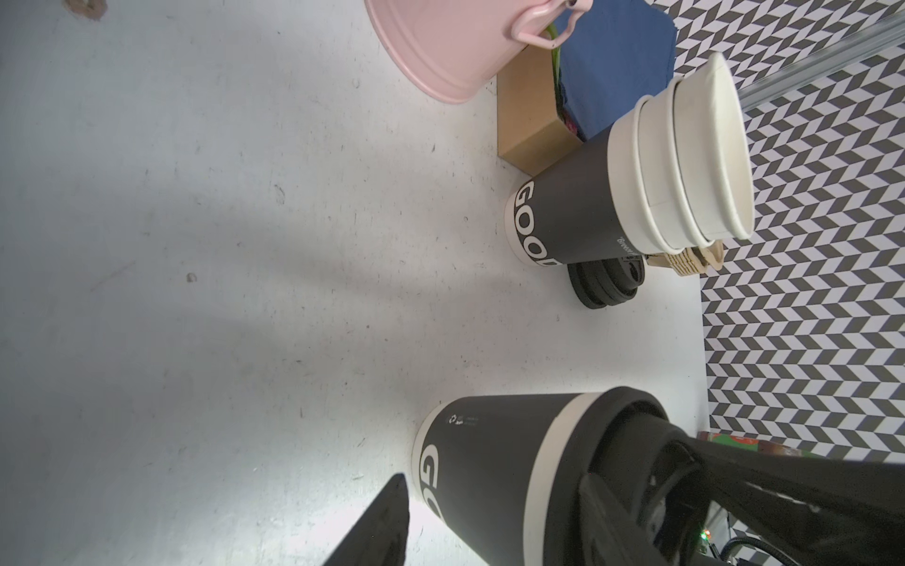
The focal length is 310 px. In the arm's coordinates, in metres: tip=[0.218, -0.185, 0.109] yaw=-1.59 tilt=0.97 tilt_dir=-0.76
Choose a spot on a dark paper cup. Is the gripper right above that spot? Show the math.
Dark paper cup: pixel (490, 466)
Spot straight below the gripper: (481, 484)
Offset right in the picture ≈ 0.026 m
Offset up in the picture ≈ -0.003 m
Picture right, in the arm's axes = (cos(yaw), sin(yaw)) = (cos(-1.59), sin(-1.59)) = (-0.019, -1.000)
Picture up, in the arm's axes = (-sin(yaw), cos(yaw)) = (1.000, -0.019)
Move = offset right × picture right + offset up × picture up = 0.026 × (-0.019, -1.000) + (-0.003) × (1.000, -0.019) = (-0.003, -0.026) m
Goal = tip + move = (0.218, -0.185) + (-0.003, -0.026) = (0.215, -0.211) m
Length of the move = √((-0.003)² + (-0.026)²) = 0.026 m
Lined up (within 0.02 m)? 0.026 ≥ 0.02, so no
